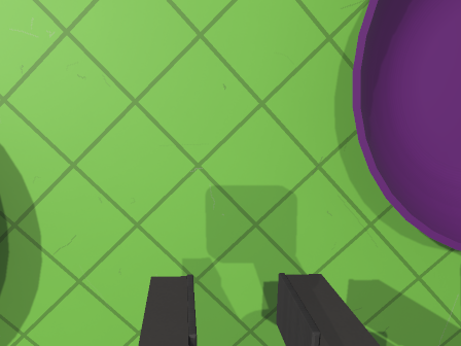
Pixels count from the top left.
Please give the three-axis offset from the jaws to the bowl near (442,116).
right: 0.100 metres, up: 0.056 metres, forward: 0.056 metres
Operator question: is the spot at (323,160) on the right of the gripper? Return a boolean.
true
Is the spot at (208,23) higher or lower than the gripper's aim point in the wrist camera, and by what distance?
up: 0.096 metres
